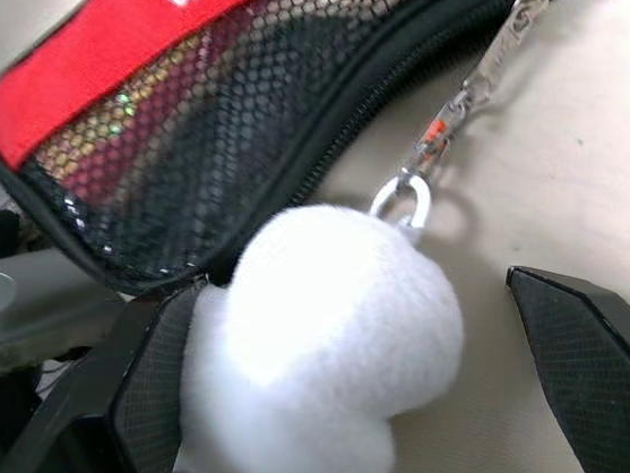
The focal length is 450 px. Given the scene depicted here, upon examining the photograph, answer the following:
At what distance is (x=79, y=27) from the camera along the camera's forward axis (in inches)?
5.65

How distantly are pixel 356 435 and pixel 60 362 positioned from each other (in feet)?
1.310

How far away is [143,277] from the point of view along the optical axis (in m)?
0.115

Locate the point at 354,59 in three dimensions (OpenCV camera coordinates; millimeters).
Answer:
(10, -44, 113)

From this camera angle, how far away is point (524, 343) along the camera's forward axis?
10.0cm

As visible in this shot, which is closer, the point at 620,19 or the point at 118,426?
the point at 118,426

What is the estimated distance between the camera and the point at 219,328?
8.3 cm

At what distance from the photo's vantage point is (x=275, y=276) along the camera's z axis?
81mm

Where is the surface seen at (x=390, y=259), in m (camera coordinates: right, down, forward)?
(0.013, 0.004, 0.079)

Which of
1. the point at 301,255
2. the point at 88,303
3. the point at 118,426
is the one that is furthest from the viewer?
the point at 88,303

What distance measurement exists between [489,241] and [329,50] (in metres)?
0.063

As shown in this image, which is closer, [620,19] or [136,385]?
[136,385]

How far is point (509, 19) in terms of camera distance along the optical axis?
0.379 ft

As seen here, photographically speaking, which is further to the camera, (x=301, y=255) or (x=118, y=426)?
(x=301, y=255)

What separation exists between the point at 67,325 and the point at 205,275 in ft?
1.115

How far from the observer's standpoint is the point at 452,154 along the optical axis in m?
0.117

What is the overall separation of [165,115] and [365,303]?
0.085 metres

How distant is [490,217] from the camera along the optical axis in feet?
0.365

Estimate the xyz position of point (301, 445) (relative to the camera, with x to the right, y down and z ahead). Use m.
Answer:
(-0.002, 0.035, 0.073)

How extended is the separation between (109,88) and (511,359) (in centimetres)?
13.1

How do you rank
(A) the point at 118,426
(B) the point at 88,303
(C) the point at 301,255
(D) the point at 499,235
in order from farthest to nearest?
(B) the point at 88,303
(D) the point at 499,235
(C) the point at 301,255
(A) the point at 118,426

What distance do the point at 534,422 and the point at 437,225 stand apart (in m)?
0.049

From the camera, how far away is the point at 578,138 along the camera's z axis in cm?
11.2
